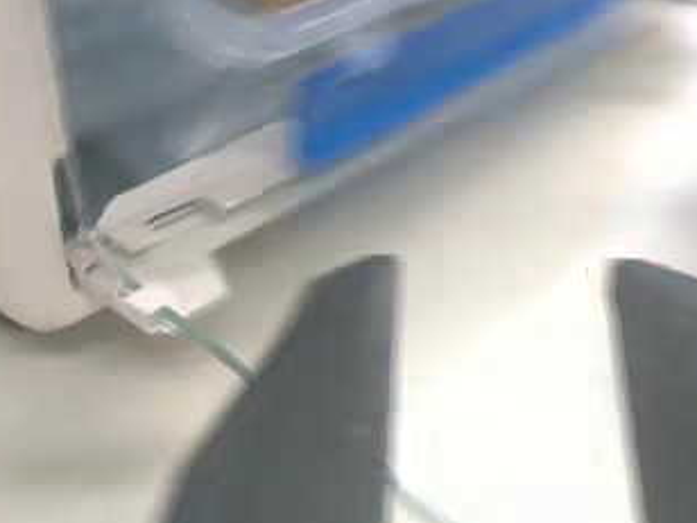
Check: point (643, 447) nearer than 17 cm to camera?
yes
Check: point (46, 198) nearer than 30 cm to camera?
yes
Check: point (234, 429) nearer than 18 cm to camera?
yes
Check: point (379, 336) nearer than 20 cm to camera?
yes
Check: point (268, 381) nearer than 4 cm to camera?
no
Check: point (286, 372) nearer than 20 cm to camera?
yes
